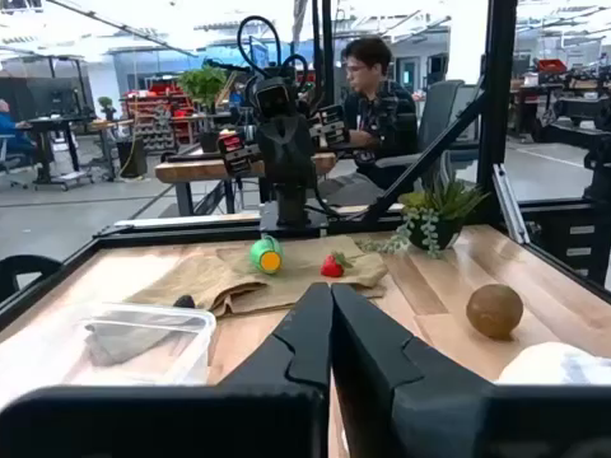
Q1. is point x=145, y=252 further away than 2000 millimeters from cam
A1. no

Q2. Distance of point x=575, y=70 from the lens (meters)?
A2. 4.211 meters

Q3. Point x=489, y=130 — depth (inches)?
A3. 28.3 inches

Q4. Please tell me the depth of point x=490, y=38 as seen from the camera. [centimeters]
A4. 66.8 centimeters

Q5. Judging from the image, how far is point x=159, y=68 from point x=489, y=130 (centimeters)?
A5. 474.6 centimeters

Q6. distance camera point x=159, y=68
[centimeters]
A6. 469.0 centimeters

